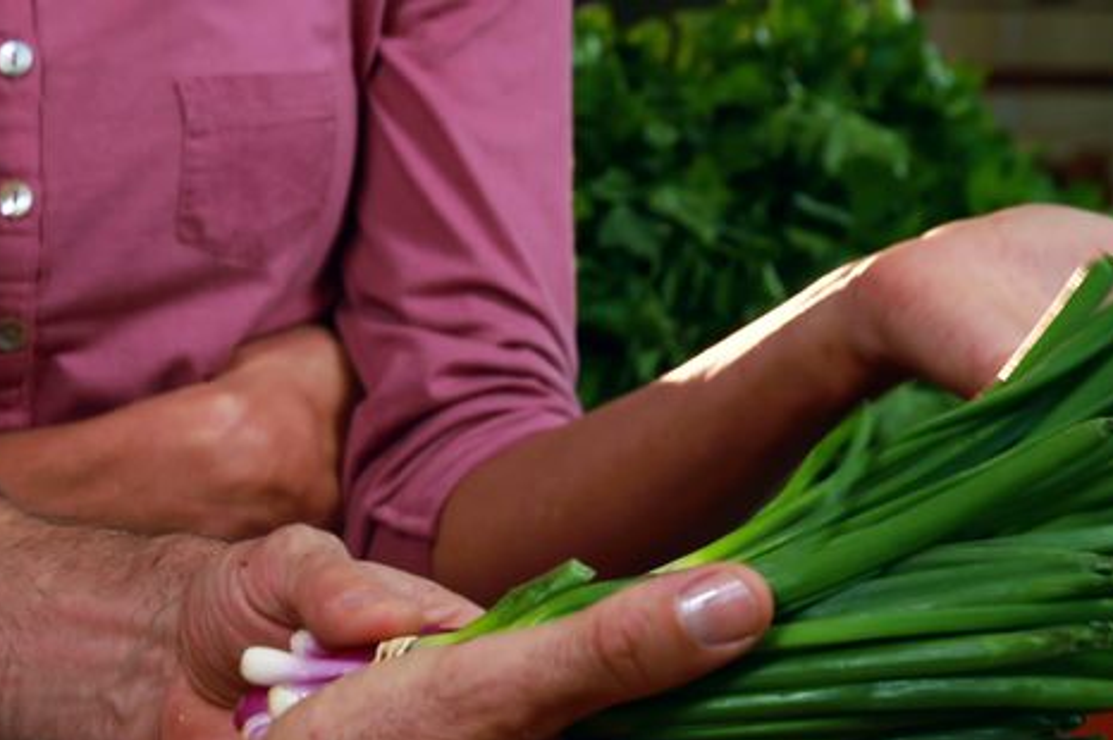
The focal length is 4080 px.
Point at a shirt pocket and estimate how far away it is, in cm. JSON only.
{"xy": [256, 158], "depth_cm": 120.6}
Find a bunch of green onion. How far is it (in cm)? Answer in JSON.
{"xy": [951, 597], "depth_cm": 91.4}
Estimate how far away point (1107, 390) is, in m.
0.929
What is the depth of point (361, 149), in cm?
125.4
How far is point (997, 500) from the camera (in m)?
0.922
